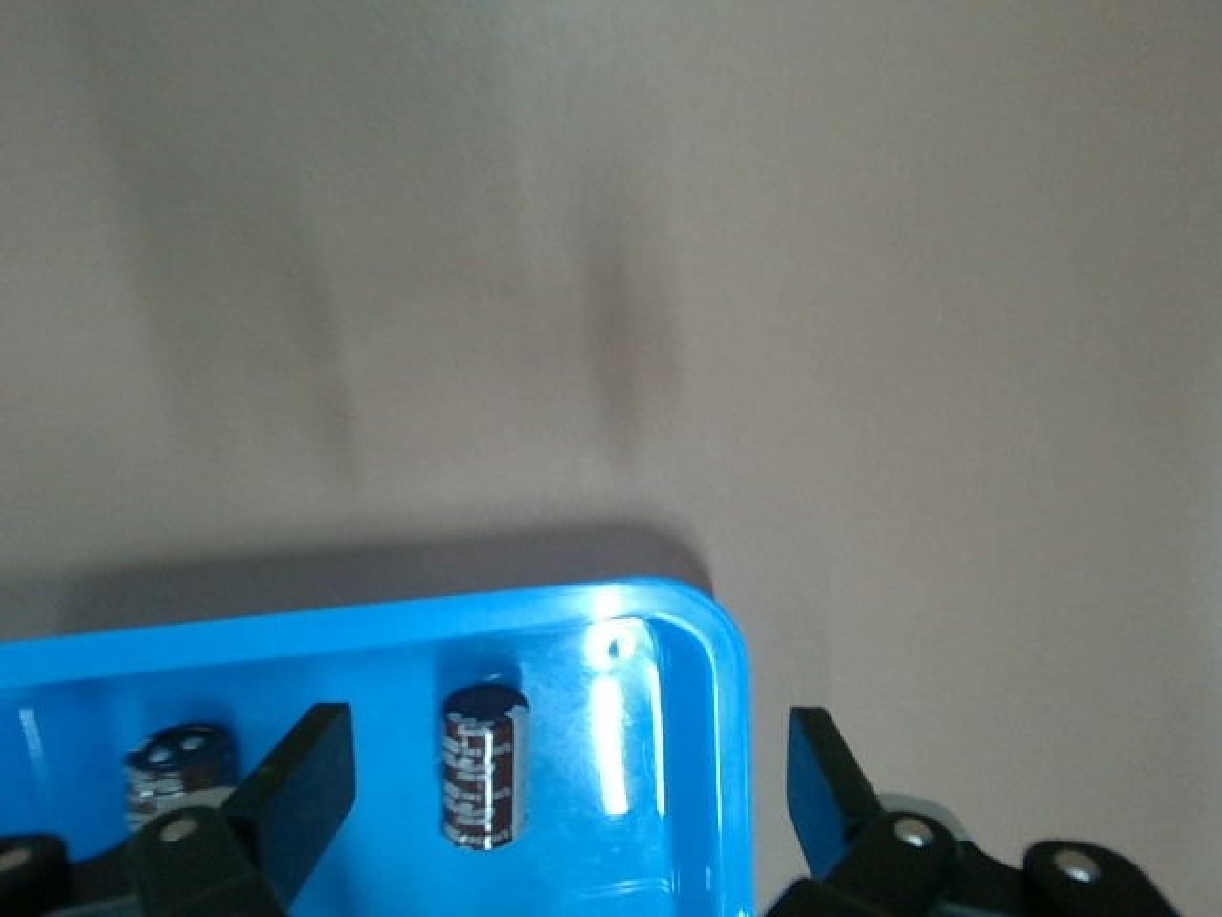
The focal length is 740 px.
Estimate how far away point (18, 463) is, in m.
0.230
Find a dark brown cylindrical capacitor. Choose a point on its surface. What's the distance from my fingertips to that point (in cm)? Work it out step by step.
Where the fingertips would meet: at (570, 746), depth ≈ 16.4 cm
Dark brown cylindrical capacitor: at (485, 715), depth ≈ 24.1 cm
Forward = object depth - fingertip depth = 24.1 - 16.4 = 7.7 cm
Right of the fingertips ≈ -3.2 cm
Down from the fingertips ≈ 1.9 cm
Distance = √(forward² + right² + down²) = √(7.7² + (-3.2)² + 1.9²) = 8.6 cm
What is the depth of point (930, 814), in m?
0.106
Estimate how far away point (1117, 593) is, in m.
0.297
